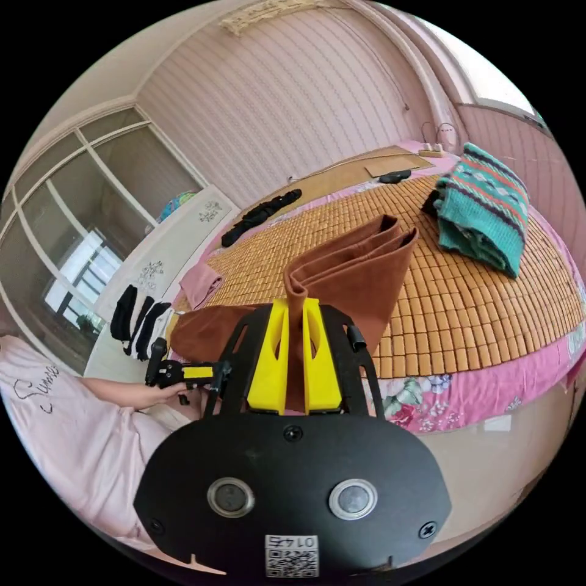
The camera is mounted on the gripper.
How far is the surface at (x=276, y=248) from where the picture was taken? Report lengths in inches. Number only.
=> 29.5
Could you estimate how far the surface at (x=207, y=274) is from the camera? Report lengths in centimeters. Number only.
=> 84.2
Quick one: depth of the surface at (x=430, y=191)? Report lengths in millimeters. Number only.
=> 448
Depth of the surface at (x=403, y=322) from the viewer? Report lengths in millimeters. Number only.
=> 287
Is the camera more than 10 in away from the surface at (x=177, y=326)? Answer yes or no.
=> yes
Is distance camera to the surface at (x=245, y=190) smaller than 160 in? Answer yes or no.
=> yes
